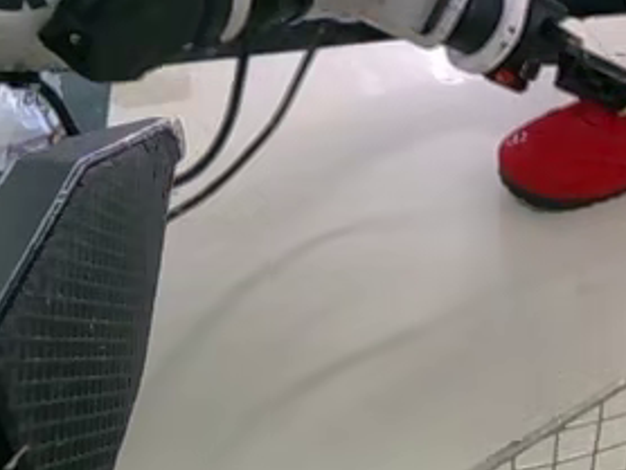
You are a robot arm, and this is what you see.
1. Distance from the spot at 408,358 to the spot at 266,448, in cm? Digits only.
8.1
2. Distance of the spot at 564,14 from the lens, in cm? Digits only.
49.2
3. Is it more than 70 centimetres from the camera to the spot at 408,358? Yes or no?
no
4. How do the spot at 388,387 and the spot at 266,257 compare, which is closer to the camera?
spot at 388,387
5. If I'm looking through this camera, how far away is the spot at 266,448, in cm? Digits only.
41.4
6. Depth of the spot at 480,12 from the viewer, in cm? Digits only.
46.5
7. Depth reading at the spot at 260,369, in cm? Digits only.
45.0
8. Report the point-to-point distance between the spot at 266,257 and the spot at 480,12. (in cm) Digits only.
18.3
